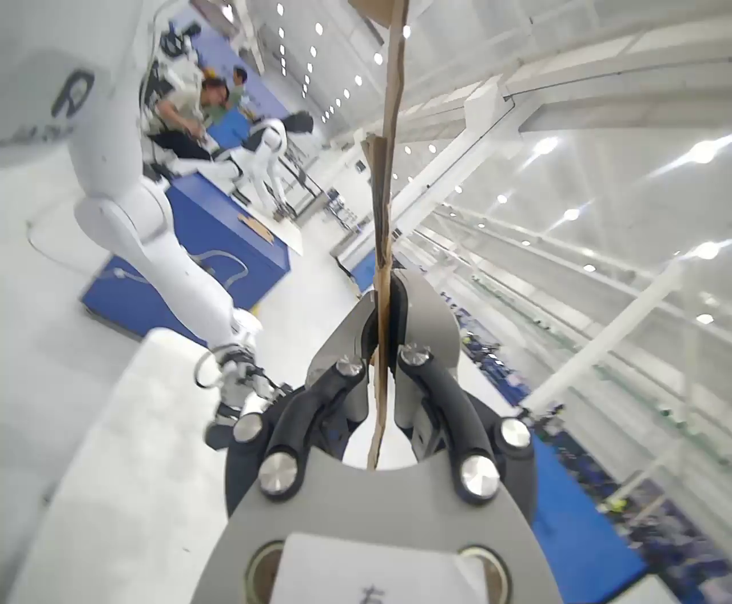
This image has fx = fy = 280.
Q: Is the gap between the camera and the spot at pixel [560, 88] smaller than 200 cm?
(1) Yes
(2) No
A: 2
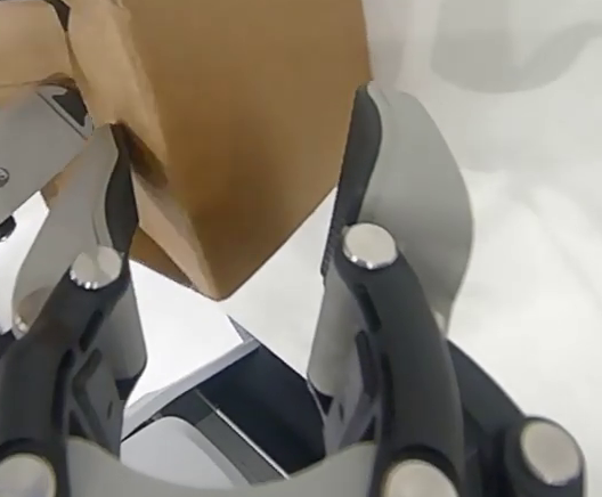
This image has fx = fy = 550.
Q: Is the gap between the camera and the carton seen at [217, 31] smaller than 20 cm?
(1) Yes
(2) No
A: 1
